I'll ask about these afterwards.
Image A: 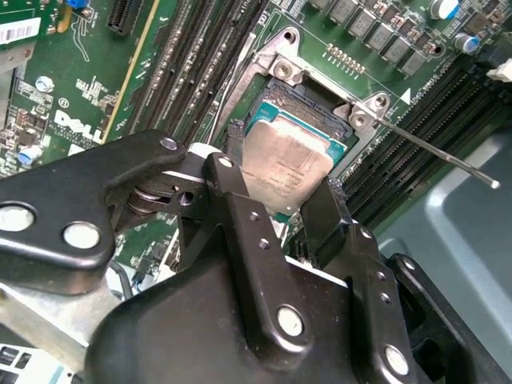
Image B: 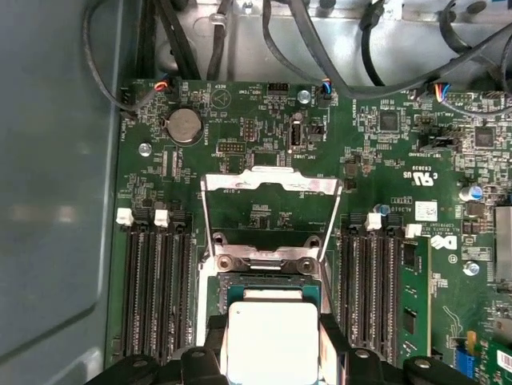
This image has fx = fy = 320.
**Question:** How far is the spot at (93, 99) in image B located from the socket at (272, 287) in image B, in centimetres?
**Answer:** 13.4

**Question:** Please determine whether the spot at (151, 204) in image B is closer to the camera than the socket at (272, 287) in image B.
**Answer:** no

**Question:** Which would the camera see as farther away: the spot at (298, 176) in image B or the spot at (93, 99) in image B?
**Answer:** spot at (93, 99) in image B

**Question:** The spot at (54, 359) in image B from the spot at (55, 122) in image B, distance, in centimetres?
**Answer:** 10.3

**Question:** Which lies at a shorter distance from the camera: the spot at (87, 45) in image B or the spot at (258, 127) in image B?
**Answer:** spot at (87, 45) in image B

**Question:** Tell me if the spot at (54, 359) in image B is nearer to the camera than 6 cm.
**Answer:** no

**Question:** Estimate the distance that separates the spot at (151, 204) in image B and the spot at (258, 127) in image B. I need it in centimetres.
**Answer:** 7.9

